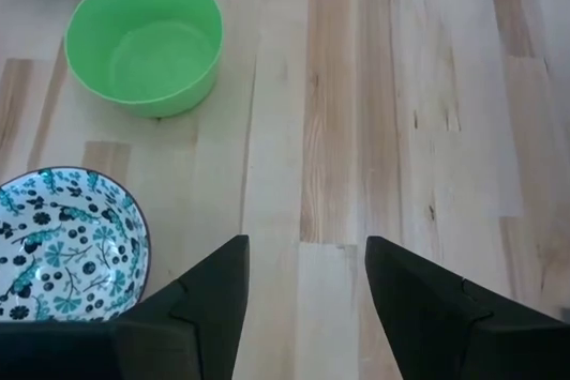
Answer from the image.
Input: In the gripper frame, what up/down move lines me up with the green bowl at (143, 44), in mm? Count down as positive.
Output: -69
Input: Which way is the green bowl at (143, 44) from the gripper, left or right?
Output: left
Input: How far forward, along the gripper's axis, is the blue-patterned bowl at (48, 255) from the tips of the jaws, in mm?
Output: 116
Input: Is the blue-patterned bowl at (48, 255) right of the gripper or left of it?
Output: left
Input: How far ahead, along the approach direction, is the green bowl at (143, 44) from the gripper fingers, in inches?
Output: 9.2
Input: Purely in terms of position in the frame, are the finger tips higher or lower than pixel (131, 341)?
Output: higher
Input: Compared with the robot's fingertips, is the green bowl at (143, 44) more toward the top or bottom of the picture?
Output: top
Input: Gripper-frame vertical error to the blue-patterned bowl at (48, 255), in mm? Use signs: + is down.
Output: 73
